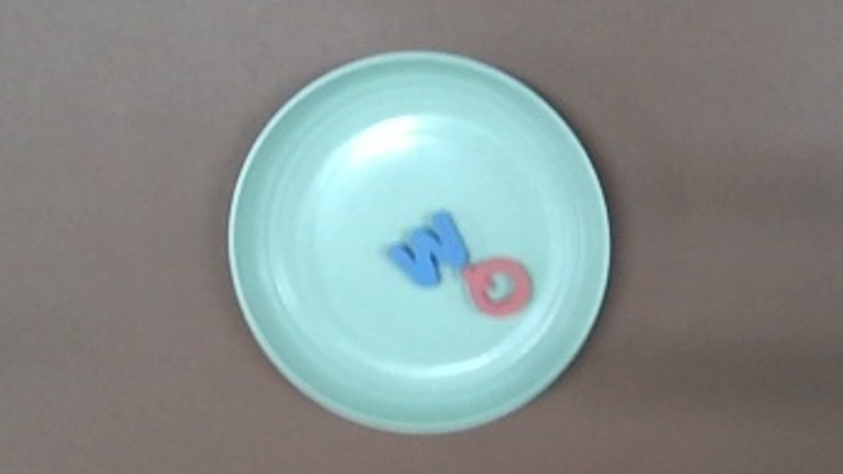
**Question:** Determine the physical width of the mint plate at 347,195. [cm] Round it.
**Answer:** 20

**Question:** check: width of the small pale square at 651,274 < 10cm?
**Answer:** no small pale square visible

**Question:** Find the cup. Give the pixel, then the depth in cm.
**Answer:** no cup in view

